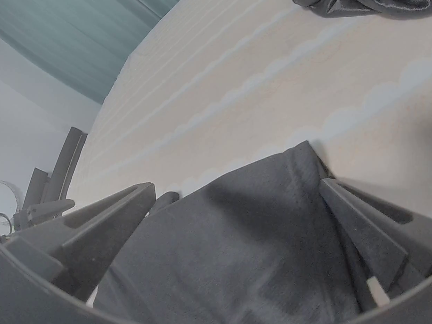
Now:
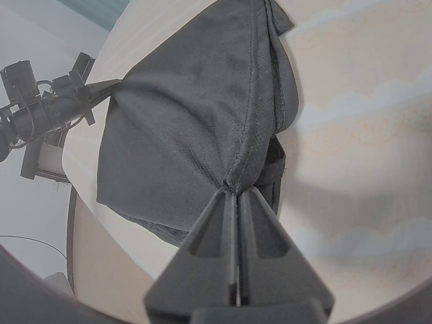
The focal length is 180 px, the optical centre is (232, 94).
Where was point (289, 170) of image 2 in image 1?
out of view
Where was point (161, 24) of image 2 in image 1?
[147, 138]
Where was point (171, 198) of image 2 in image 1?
out of view
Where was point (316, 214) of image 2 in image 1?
out of view
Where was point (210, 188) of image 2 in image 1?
out of view
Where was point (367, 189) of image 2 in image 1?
out of view
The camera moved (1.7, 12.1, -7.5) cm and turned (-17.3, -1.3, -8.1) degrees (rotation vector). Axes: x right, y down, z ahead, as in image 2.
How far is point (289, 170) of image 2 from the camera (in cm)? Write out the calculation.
In image 1: out of view, so can't triangulate
Depth by eye ≈ 10.4 cm
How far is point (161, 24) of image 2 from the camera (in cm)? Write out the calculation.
In image 1: (147, 138)
Lens distortion: too large to triangulate
Depth by eye ≈ 36.8 cm
